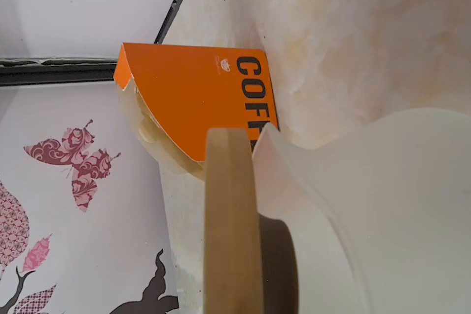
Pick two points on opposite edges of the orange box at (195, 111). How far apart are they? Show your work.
True size ≈ 8.1 cm
Edge pixels: (193, 160), (198, 46)
Size in pixels = sqrt((198 - 193)^2 + (160 - 46)^2) = 114 px
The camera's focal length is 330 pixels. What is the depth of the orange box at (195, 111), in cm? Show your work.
Depth = focal length * true size / size in pixels = 330 * 8.1 / 114 = 23.4 cm
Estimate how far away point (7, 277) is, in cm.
67.0
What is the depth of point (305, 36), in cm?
22.4
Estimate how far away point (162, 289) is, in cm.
79.0
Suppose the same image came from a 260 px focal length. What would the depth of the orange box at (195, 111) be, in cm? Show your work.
Depth = focal length * true size / size in pixels = 260 * 8.1 / 114 = 18.5 cm
